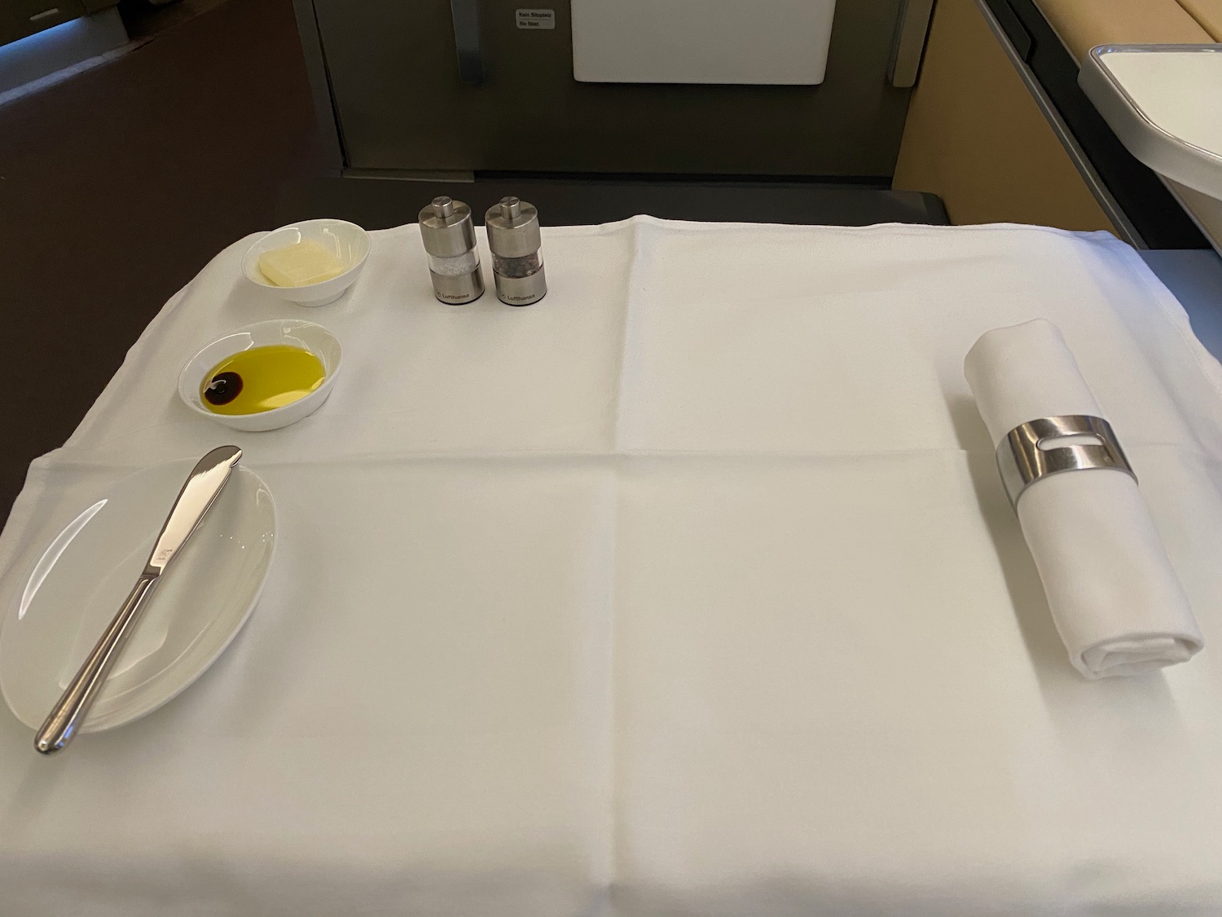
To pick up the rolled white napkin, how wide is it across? About 5.0 centimetres.
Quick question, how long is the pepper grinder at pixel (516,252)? Somewhere around 5.9 centimetres.
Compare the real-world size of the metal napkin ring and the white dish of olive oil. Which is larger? Probably the white dish of olive oil.
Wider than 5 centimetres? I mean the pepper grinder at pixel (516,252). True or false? false
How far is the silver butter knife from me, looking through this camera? Roughly 42.6 centimetres.
